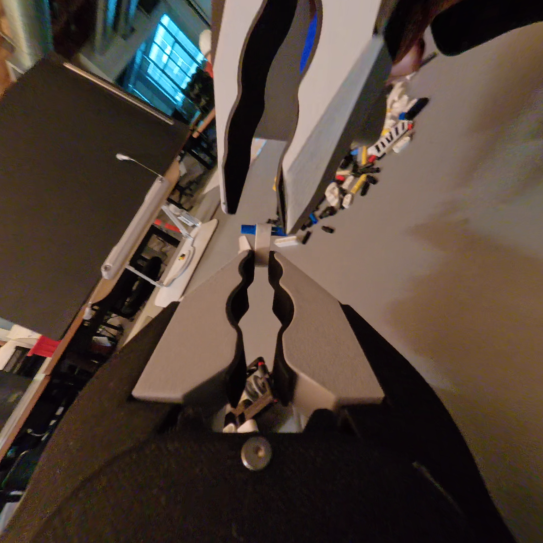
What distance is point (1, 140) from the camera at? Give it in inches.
17 in
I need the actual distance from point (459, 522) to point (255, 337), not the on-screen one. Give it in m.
0.24 m
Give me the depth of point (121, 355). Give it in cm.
7 cm
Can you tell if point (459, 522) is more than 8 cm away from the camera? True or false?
false
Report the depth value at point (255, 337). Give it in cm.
27 cm
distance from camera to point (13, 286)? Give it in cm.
39 cm
